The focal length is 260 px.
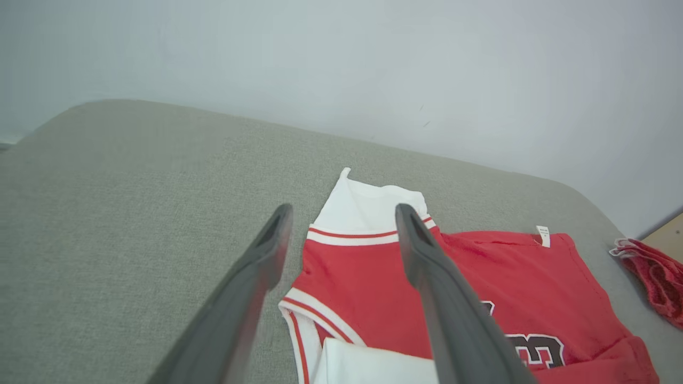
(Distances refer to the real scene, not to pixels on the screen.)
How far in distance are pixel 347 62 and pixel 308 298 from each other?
470mm

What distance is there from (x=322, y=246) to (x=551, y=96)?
69.3cm

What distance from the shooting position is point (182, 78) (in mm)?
538

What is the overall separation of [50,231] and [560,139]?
39.56 inches

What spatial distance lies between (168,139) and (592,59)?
2.808 ft

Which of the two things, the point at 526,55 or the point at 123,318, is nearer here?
the point at 123,318

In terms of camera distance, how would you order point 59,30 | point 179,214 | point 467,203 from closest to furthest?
1. point 179,214
2. point 467,203
3. point 59,30

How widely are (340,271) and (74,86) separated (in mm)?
702

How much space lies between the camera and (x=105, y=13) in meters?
0.452

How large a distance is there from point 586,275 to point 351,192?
0.355 m

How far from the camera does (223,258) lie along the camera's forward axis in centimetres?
23.8

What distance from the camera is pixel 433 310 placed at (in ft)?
0.223

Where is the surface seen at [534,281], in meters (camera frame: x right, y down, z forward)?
(0.243, 0.122, 0.314)

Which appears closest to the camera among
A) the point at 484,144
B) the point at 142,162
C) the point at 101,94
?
the point at 142,162

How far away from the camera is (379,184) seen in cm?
38.1

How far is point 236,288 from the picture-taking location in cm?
7.0

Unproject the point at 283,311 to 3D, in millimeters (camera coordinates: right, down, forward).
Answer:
(-46, 108, 218)

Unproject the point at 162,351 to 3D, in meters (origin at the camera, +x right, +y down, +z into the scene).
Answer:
(-0.127, 0.121, 0.182)

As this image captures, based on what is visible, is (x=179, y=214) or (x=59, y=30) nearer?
(x=179, y=214)

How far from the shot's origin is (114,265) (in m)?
0.212

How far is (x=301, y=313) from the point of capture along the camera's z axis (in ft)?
0.703

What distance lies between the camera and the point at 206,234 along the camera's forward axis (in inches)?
9.84

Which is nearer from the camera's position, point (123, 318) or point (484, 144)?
point (123, 318)
